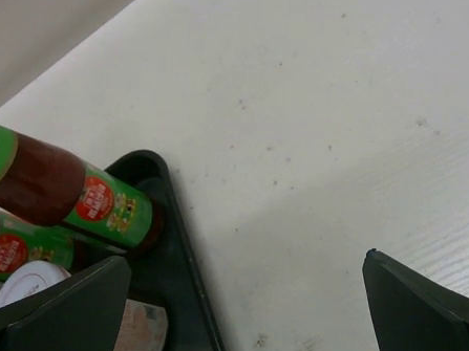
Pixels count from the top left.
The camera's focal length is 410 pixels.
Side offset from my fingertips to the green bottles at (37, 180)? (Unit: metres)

left: 0.124

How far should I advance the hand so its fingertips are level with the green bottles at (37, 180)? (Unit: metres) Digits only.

0.087

